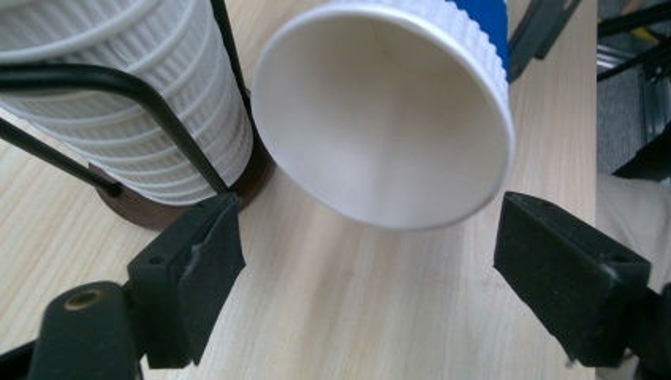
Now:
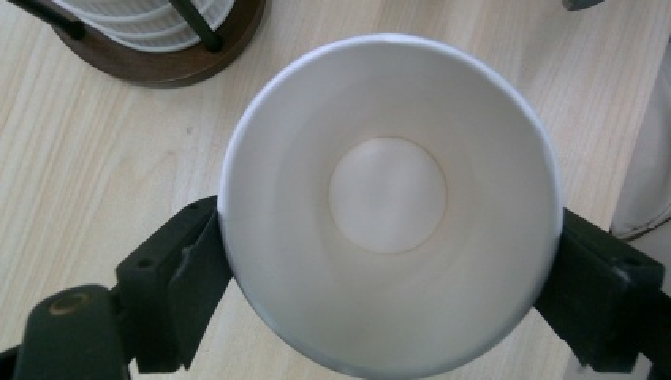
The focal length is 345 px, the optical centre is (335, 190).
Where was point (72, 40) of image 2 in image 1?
[109, 197]
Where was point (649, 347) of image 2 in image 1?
on the gripper
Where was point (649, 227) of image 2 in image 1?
hidden
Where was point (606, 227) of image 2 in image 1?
hidden
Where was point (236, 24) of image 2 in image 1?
[246, 181]
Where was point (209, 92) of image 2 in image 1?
hidden
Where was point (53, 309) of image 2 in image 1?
on the gripper
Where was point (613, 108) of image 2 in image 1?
hidden
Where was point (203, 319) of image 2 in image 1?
on the gripper
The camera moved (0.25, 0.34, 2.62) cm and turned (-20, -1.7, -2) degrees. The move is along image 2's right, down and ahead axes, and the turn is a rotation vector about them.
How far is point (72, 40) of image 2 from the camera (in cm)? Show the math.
Match in image 1: (109, 197)
Lens distortion: small
With the camera's turn undone = (109, 197) rotated by (20, 1.7, 2) degrees = (113, 65)
Shift in x = 113 − 72 = 41 px
Pixels from centre = 113 − 335 = -222 px
Depth = (focal length × move right − pixels from centre × move ahead) ÷ shift = (345 × 0.25 − (-222) × 2.62) ÷ 41 = (86.25 − (-581.64)) ÷ 41 = 667.89 ÷ 41 = 16.3 cm
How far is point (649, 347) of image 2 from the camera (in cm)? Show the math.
Match in image 1: it moves with the camera, so can't triangulate
Depth ≈ 5.9 cm
